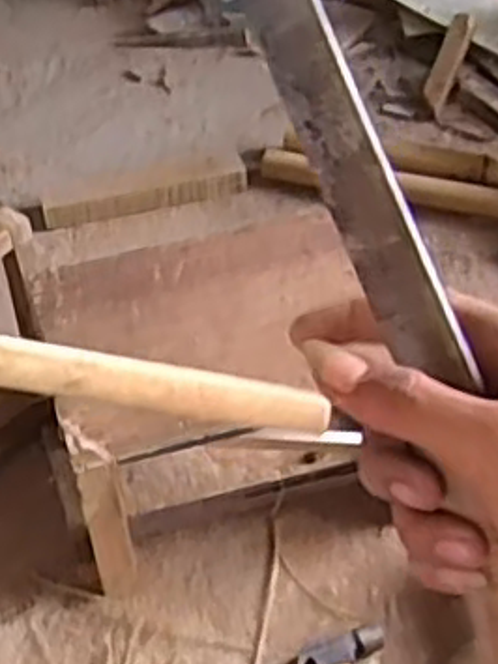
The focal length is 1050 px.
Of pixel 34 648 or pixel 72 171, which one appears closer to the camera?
pixel 34 648

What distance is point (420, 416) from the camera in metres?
0.31

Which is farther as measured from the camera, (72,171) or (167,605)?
(72,171)

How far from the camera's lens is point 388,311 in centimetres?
34.7

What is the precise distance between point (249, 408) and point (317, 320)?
106 millimetres

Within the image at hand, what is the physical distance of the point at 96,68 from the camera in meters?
1.62

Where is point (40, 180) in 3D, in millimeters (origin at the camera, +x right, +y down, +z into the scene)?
(-283, -205, 1404)

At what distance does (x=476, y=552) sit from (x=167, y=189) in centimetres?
106.5

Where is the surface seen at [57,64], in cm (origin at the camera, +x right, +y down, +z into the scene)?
(-30.3, -42.4, 162.8)

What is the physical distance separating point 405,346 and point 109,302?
2.003 feet

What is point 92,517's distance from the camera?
2.900ft

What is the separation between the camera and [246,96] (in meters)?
1.55

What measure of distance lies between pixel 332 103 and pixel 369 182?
2.8cm

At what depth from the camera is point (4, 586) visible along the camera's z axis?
0.98 meters

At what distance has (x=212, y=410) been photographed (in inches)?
18.42

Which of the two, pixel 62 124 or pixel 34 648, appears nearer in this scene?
pixel 34 648

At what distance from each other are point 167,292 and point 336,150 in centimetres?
60.8

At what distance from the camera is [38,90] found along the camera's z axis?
1.59m

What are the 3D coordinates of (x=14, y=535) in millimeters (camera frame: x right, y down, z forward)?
(-225, 195, 1017)

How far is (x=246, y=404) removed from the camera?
18.64 inches

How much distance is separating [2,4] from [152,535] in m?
1.13
